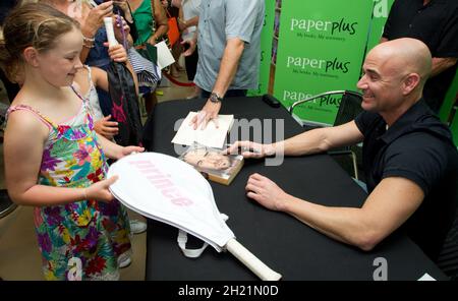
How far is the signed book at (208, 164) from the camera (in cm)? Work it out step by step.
Endpoints: (182, 152), (238, 173)
Physical size ≈ 25.8 cm
Apparent size = √((238 - 182)² + (173 - 152)²) = 60 px
Focal length ≈ 310 px
Depth = focal length × physical size / apparent size = 310 × 25.8 / 60 = 133.3 cm
